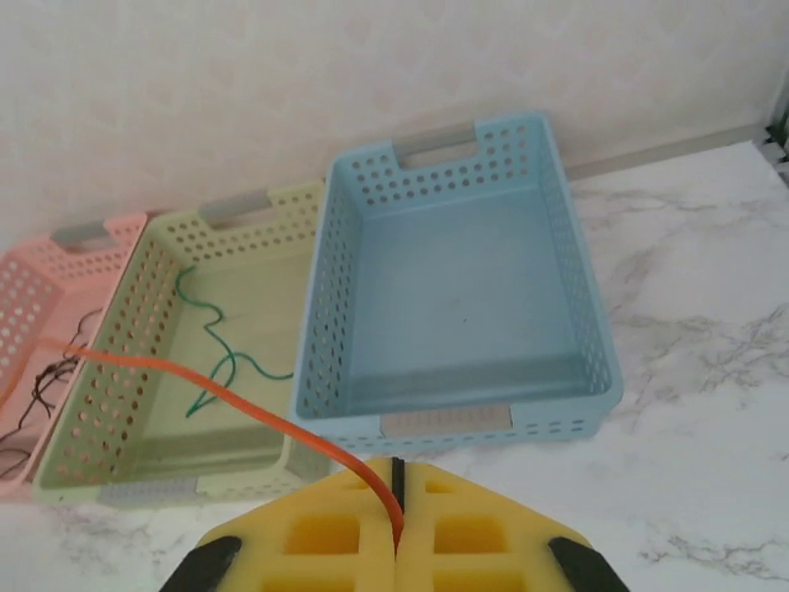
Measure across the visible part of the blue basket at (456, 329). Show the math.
Physical size ≈ 20.8 cm
Edges: (306, 313), (590, 269)
Size in pixels = sqrt((590 - 306)^2 + (313 - 269)^2) = 287 px
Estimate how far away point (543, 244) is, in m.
0.450
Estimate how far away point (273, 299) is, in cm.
51.0
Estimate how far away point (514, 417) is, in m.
0.283
